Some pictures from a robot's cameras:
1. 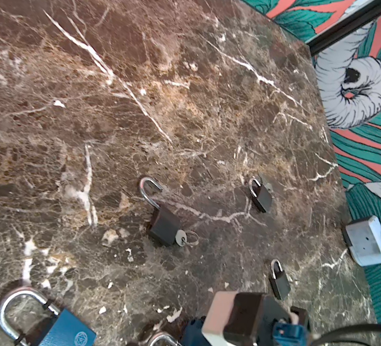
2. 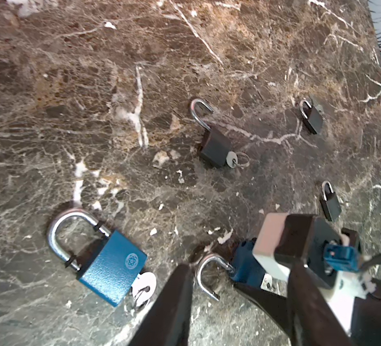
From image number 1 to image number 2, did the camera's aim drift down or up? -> Down.
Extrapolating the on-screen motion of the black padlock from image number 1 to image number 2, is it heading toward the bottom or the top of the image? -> The top.
